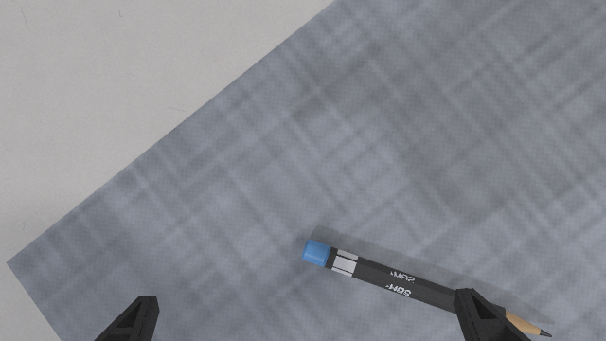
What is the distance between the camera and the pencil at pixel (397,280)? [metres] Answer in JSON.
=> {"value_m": 0.205}
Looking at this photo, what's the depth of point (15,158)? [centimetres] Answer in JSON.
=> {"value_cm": 22.9}
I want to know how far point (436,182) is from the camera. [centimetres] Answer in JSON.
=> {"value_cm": 21.3}
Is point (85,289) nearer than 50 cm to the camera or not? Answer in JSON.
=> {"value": true}
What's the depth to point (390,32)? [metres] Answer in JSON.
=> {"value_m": 0.216}
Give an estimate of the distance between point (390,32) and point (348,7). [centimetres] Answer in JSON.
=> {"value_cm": 2.0}
